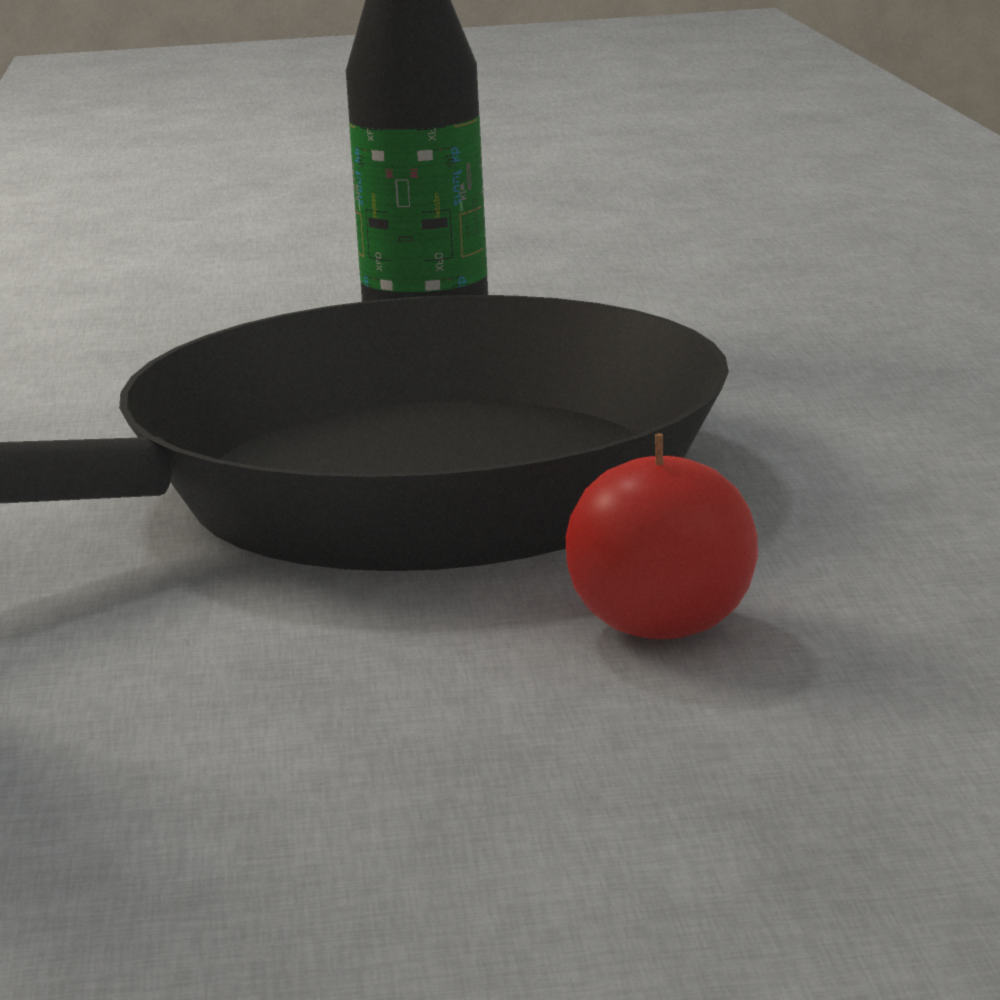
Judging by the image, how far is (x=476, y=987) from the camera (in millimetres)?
545

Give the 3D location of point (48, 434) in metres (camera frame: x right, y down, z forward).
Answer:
(-0.198, -0.029, 0.975)

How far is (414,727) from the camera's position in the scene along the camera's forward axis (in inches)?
26.89

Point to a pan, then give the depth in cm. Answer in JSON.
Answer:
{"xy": [393, 419], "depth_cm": 95.9}

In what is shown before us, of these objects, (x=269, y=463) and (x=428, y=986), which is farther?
(x=269, y=463)

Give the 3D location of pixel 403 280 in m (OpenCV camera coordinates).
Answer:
(-0.044, -0.101, 1.017)

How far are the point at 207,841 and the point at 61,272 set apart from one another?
69.0 centimetres

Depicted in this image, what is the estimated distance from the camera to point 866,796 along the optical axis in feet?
2.060

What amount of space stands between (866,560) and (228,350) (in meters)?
0.305

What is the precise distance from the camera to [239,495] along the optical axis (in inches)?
31.45

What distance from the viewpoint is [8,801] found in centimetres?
64.9

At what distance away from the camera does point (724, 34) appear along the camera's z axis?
1.961 metres

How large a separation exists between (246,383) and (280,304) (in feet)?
0.723

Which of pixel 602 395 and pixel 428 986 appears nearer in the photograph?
pixel 428 986

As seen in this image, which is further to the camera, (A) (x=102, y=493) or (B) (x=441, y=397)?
(B) (x=441, y=397)

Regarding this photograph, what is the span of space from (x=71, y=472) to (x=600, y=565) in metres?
0.205

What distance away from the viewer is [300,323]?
973 millimetres

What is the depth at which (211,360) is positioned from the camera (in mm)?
941
